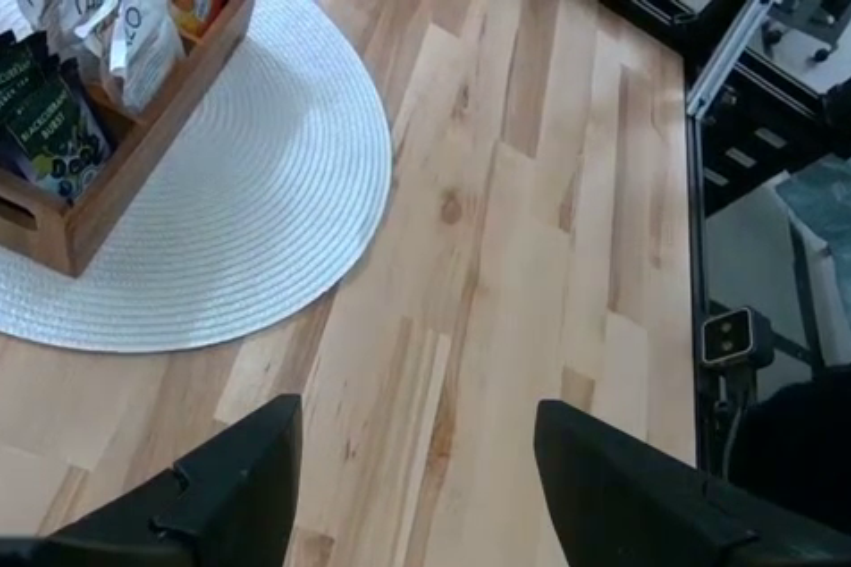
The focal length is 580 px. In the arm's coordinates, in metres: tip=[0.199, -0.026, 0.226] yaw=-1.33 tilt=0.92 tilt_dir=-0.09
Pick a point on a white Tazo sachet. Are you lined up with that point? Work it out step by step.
White Tazo sachet: at (147, 50)
Where the gripper would land if lowered vertically: (224, 564)
Error right in the image ≈ -0.089 m
Error up in the image ≈ 0.255 m
Image right, in the arm's axes = (cos(yaw), sin(yaw)) = (cos(-1.33), sin(-1.33)) = (0.238, -0.971)
Image up, in the arm's axes = (-sin(yaw), cos(yaw)) = (0.971, 0.238)
Move = error right * image right + error up * image up = -0.089 * (0.238, -0.971) + 0.255 * (0.971, 0.238) = (0.226, 0.147) m
Target = tip + move = (0.199, -0.026) + (0.226, 0.147) = (0.425, 0.121) m
Distance to move = sqrt(0.226^2 + 0.147^2) = 0.270 m
Lined up (within 0.02 m)? 0.270 >= 0.02, so no
